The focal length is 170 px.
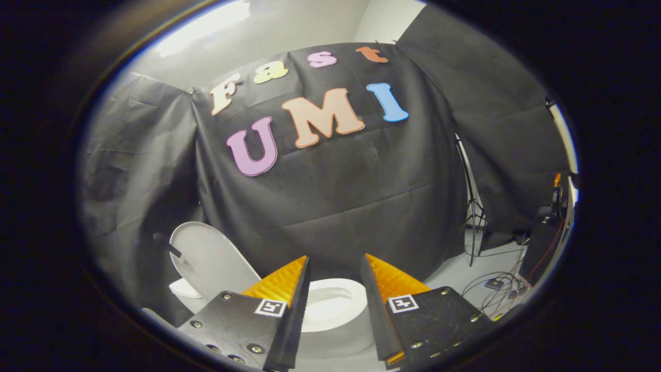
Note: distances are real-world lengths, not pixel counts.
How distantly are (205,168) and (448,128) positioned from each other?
145.2cm

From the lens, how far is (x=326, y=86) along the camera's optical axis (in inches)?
30.68

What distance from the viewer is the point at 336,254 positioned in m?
0.75

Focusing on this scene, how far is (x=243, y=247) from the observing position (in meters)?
0.79

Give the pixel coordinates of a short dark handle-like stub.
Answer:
[166, 244]

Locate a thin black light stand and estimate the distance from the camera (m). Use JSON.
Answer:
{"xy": [473, 222], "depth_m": 0.826}

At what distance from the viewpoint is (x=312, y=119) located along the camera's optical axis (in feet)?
2.53

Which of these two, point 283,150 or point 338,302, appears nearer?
point 338,302

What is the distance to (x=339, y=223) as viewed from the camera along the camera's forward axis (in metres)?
0.76

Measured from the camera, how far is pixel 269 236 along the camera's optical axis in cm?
78.3

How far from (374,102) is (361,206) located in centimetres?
62.3

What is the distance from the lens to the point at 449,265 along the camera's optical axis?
34.39 inches

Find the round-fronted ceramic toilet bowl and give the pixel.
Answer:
(331, 311)

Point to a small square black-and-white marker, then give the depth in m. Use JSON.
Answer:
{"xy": [270, 307], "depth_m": 0.060}

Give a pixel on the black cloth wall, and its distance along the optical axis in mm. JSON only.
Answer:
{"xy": [336, 207], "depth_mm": 766}

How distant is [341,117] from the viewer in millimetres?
769

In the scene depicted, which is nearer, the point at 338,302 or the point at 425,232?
the point at 338,302

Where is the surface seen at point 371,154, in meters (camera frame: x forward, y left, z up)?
(0.767, -0.193, 0.168)

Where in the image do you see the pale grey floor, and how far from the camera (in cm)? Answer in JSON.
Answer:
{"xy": [465, 274], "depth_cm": 68.8}

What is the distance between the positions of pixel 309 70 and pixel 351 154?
67.9 cm

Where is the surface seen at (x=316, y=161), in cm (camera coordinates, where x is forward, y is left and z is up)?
(77.8, 6.5, 13.0)

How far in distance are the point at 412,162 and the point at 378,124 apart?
27.3cm
